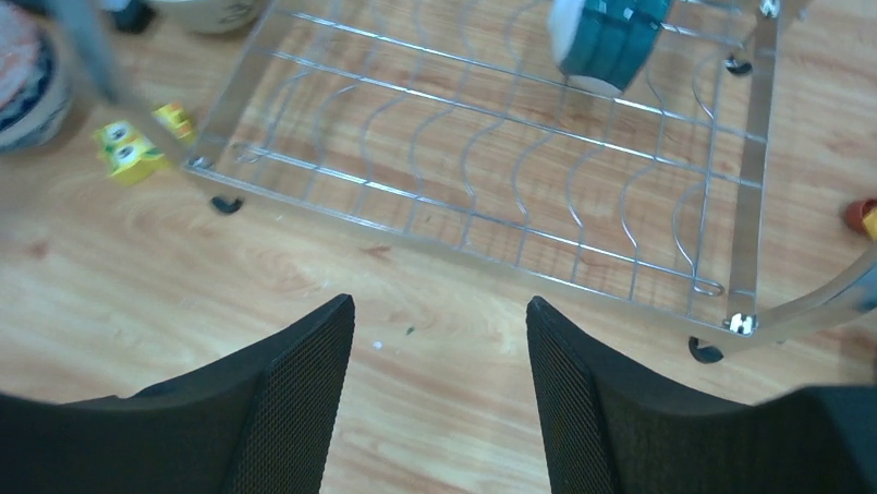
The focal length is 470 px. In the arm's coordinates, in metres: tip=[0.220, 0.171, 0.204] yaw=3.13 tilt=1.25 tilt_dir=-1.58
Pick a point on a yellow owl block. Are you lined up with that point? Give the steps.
Yellow owl block: pixel (133, 157)
Where the gripper would land if lowered straight down: (455, 375)
Gap right in the image ≈ -0.252 m
Gap up in the image ≈ 0.161 m
Image right, in the arm's axes = (cos(yaw), sin(yaw)) = (cos(3.13), sin(3.13)) = (-1.000, 0.012)
Image up, in the arm's axes = (-sin(yaw), cos(yaw)) = (-0.012, -1.000)
Move = gap right × image right + gap up × image up = -0.252 × (-1.000, 0.012) + 0.161 × (-0.012, -1.000) = (0.250, -0.164) m
New position = tip + move = (0.220, 0.171) + (0.250, -0.164) = (0.470, 0.007) m
Distance to move = √(0.250² + (-0.164)²) = 0.299 m
Lined up (within 0.02 m)? 0.299 ≥ 0.02, so no
